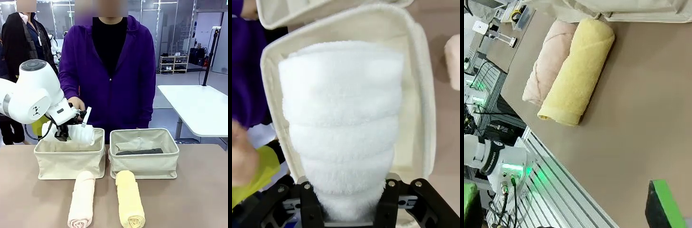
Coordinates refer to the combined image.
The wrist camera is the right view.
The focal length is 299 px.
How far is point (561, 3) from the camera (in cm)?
68.6
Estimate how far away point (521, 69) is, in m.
1.063
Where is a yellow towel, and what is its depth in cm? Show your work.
Position in the image: (575, 71)
Endpoints: (556, 122), (602, 22)
Size in pixels = √((602 - 556)² + (122 - 22)²) = 110 px
Real size ≈ 21.2 cm
Distance from the camera = focal length · real size / size in pixels = 299 · 21.2 / 110 = 57.6 cm
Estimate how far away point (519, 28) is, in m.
2.113
